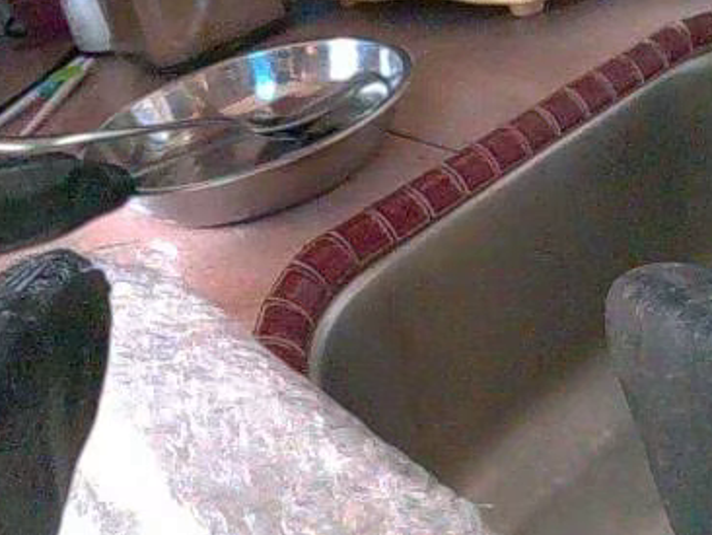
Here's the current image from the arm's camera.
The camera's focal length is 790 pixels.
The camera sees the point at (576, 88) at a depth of 0.355 metres.
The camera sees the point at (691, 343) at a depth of 0.082 metres.
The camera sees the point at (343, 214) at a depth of 0.313 metres.
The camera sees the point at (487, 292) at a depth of 0.339 metres.
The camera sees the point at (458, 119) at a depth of 0.357 metres.
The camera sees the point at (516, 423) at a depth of 0.372 metres.
